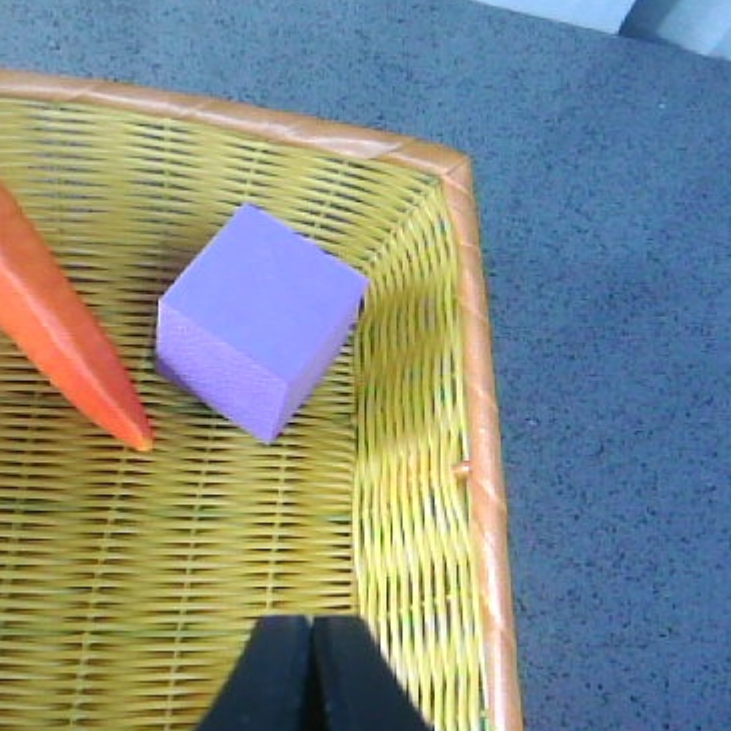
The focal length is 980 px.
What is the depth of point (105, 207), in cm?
42.6
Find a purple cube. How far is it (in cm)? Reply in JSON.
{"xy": [257, 319], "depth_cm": 37.3}
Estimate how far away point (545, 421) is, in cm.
46.5
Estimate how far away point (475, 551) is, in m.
0.361
